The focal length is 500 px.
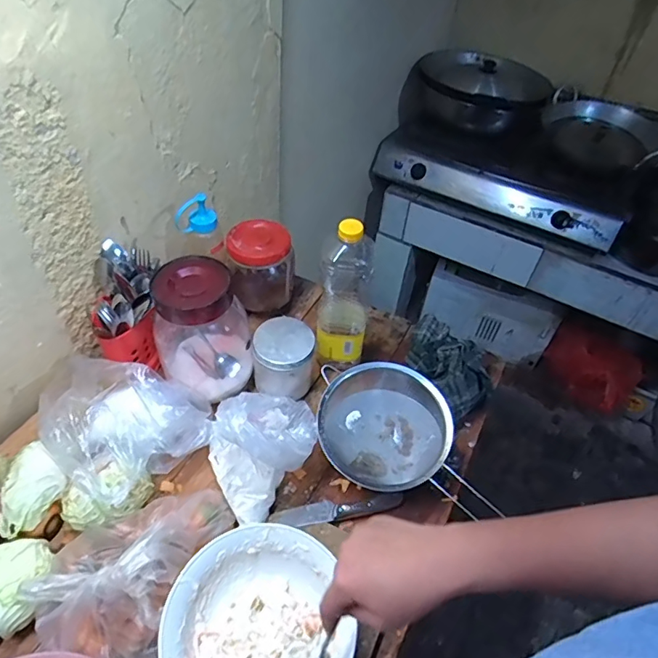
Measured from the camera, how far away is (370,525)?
0.423 metres

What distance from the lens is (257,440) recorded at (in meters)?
0.530

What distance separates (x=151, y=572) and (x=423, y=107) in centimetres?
142.3

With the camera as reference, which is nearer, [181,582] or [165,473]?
[181,582]

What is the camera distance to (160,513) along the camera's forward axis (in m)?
0.561

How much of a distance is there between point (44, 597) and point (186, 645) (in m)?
0.150

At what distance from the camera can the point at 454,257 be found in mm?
1564

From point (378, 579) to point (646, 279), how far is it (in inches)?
50.89

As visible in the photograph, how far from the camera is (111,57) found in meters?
0.624

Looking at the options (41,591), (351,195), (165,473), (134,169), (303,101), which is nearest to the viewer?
(41,591)

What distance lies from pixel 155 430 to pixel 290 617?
0.847 feet

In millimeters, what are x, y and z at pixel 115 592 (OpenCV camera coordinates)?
(-207, 256, 480)

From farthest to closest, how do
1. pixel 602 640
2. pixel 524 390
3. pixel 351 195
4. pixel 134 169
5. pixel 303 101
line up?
pixel 524 390 → pixel 351 195 → pixel 303 101 → pixel 134 169 → pixel 602 640

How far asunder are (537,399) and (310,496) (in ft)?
4.493

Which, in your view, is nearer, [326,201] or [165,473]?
[165,473]

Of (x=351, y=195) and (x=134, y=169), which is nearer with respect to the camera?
(x=134, y=169)

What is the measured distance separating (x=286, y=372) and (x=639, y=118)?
57.76 inches

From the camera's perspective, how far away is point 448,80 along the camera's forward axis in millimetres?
1378

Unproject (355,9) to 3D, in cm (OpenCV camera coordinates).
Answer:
(7.0, -83.9, 129.9)

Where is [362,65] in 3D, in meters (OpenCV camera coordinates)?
(0.095, -0.759, 1.423)

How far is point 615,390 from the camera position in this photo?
154.2 cm

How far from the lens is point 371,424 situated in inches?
28.38

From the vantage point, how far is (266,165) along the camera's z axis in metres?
1.037
